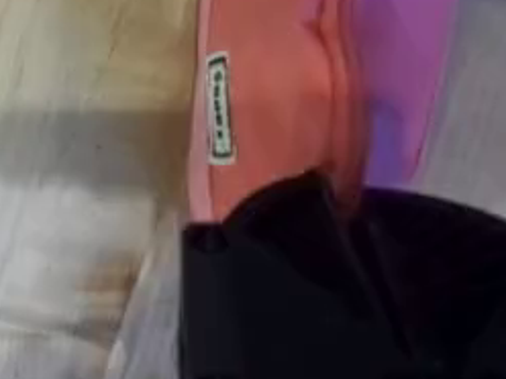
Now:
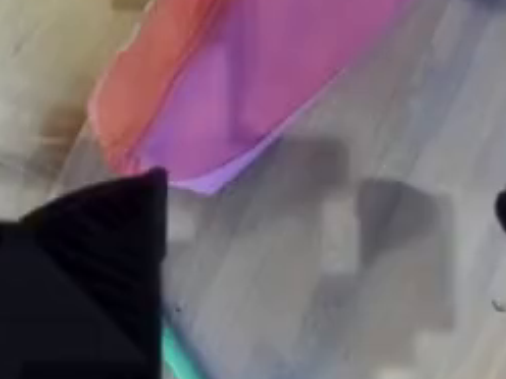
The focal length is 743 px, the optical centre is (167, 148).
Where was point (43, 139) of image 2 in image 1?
[91, 296]
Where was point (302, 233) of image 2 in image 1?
out of view
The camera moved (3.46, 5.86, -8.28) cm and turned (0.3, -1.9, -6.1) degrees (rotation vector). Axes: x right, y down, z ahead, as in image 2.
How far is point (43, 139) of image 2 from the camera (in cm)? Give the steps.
Match in image 1: (91, 296)
Lens distortion: small
Without the rotation = (91, 296) rotated by (-0.3, 1.9, 6.1) degrees = (100, 292)
Disparity in y = 292 − 139 = 153 px
Pixels from centre = 292 − 148 = 144 px
Depth = (focal length × move down − pixels from centre × move ahead) / disparity = (743 × 5.86 − 144 × (-8.28)) / 153 = (4353.98 − (-1192.32)) / 153 = 5546.3 / 153 = 36.3 cm
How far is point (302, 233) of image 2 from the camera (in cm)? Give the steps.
Match in image 1: out of view, so can't triangulate
Depth by eye ≈ 36.2 cm
